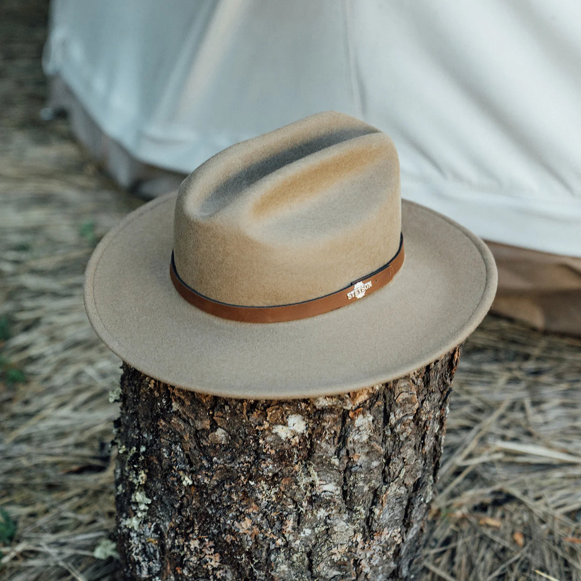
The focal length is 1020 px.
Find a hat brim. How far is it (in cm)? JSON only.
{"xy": [287, 347], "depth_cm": 84.7}
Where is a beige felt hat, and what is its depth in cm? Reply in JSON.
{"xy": [288, 272], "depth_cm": 84.7}
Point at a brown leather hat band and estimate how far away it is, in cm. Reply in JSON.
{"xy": [291, 308], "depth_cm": 86.2}
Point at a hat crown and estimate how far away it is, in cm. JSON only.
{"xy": [290, 213], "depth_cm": 87.3}
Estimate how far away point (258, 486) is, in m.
0.89
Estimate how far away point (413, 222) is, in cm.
101.6
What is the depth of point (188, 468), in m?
0.90
